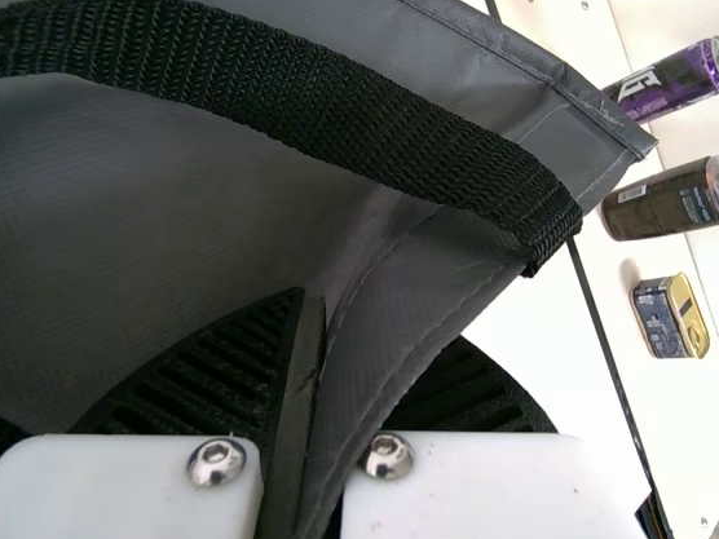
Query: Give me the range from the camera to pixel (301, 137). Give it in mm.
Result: Looks like 121 mm.
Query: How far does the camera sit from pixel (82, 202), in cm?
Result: Roughly 15.2 cm from the viewpoint.
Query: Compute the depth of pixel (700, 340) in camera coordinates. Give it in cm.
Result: 57.0 cm.
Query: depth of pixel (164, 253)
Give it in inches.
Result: The depth is 6.4 in.
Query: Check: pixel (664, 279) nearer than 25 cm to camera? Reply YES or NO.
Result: NO
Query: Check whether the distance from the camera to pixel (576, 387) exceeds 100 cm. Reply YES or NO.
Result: NO
